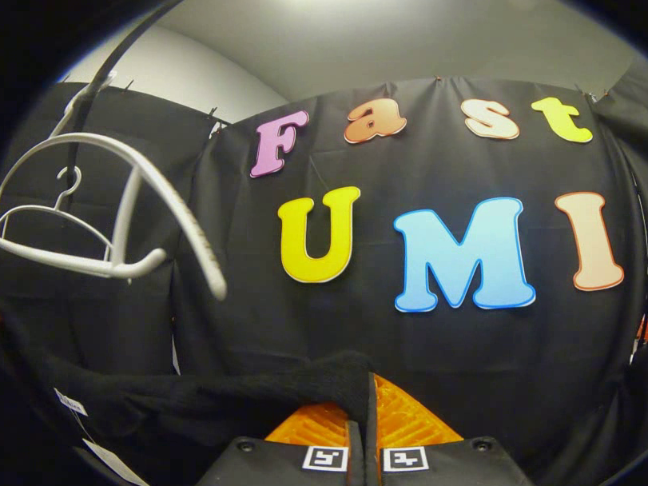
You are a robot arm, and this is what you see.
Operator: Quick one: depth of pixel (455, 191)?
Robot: Depth: 0.610 m.
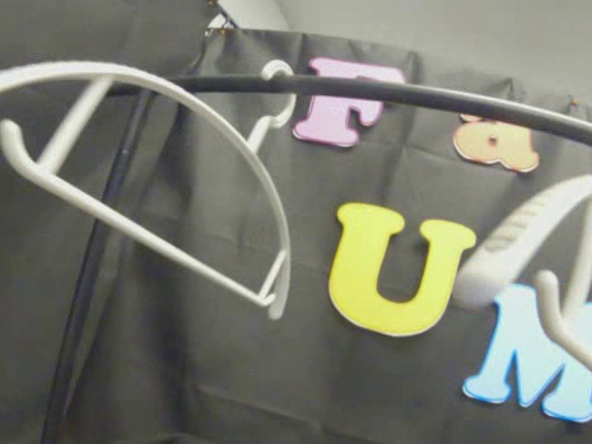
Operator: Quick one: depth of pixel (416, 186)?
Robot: Depth: 0.946 m.
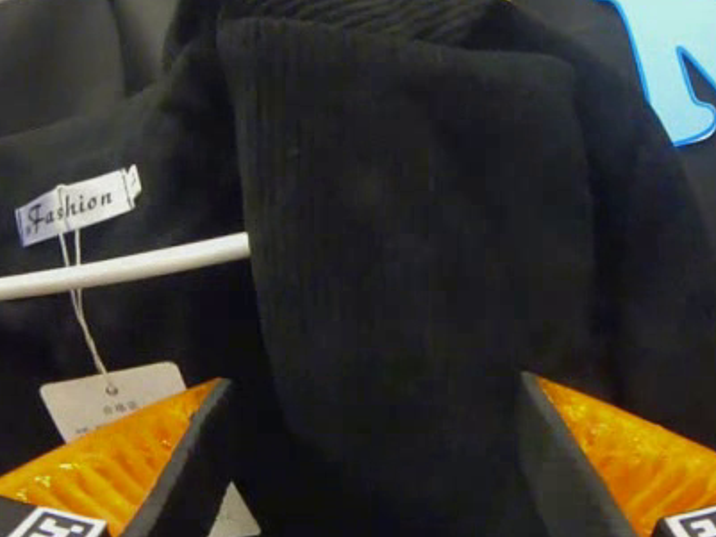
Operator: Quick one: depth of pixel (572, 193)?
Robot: Depth: 0.151 m.
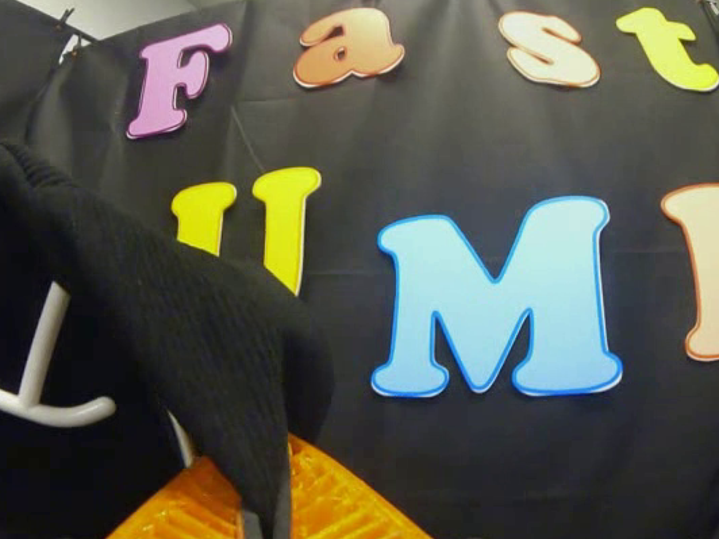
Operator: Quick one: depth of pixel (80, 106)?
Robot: Depth: 0.896 m.
